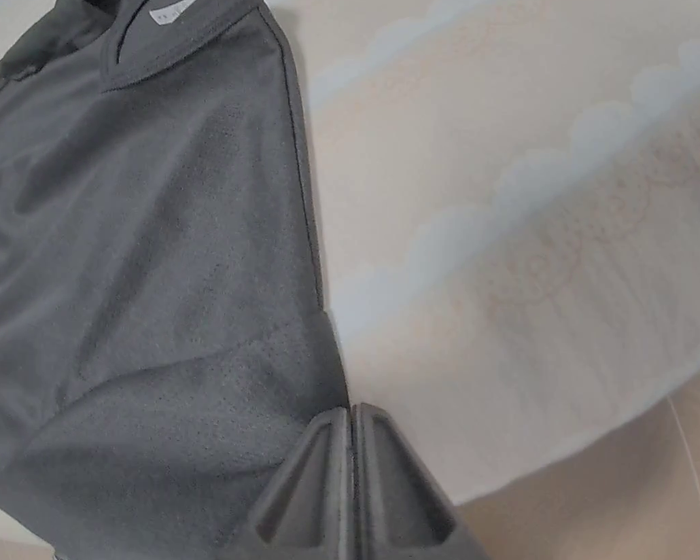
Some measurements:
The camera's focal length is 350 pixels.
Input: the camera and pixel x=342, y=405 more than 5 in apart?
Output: no
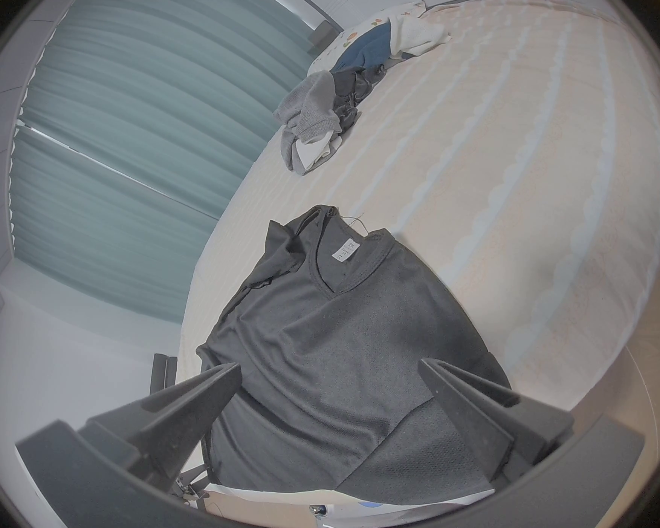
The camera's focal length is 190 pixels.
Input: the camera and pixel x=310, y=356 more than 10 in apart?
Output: no
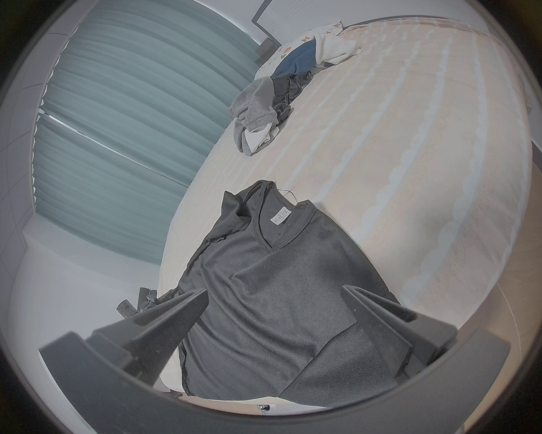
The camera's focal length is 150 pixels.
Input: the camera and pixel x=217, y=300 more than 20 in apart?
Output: no
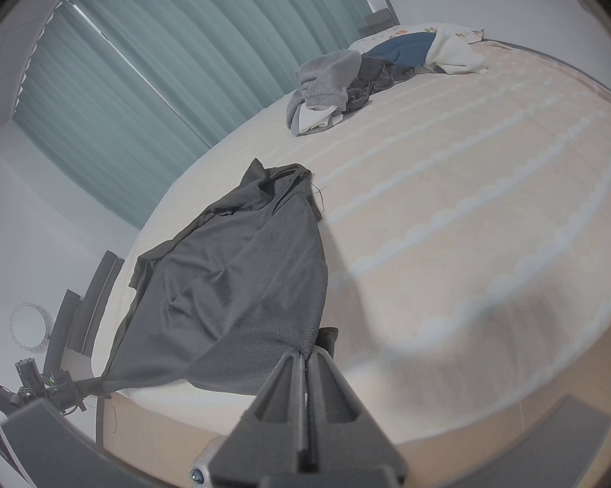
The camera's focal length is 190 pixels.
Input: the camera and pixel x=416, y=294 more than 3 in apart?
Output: yes
